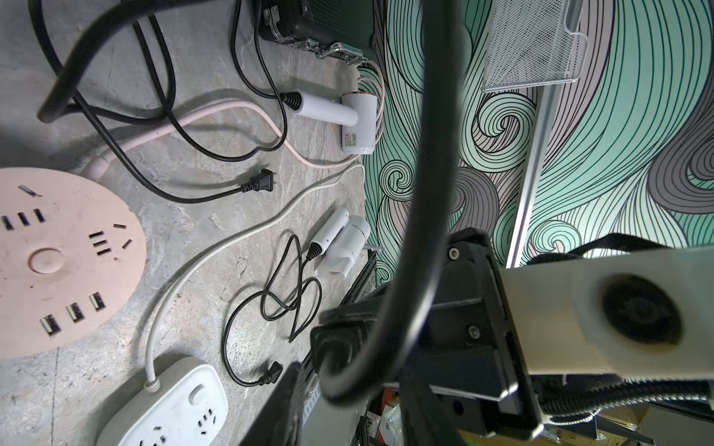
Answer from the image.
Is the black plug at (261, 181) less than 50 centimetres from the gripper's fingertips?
Yes.
